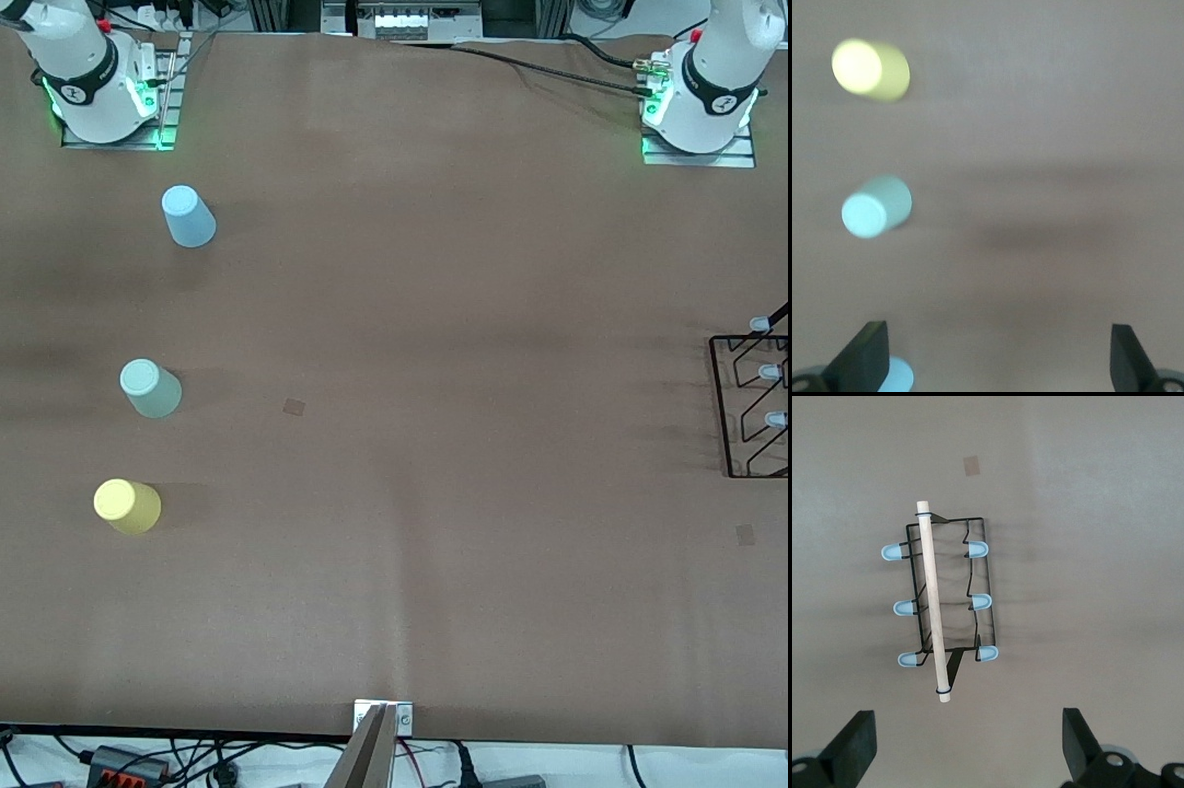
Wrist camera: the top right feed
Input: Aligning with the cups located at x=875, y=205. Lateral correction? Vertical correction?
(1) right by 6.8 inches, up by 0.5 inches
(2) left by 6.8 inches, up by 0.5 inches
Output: 2
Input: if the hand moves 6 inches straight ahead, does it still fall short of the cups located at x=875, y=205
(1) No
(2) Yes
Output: 2
